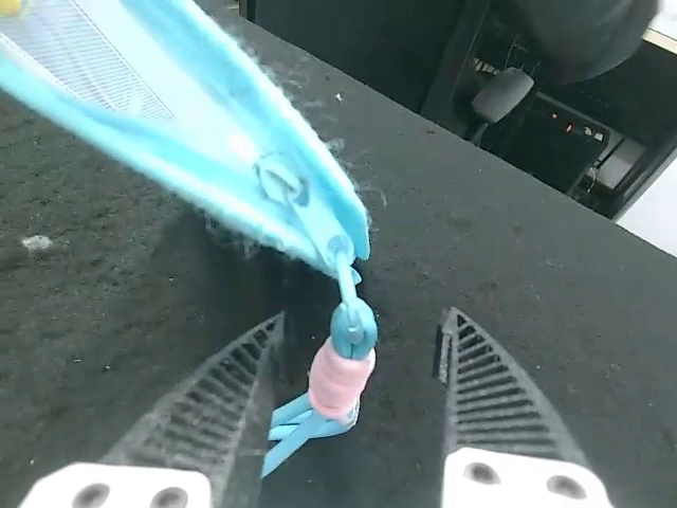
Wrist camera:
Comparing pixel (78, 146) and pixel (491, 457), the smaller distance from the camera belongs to pixel (491, 457).
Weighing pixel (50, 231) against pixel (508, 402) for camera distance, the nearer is pixel (508, 402).
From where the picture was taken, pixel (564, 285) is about 31.5 cm away.
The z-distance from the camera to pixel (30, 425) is 17.8 cm.
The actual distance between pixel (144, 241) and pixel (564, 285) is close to 25.8 cm.
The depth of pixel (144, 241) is 24.7 cm.
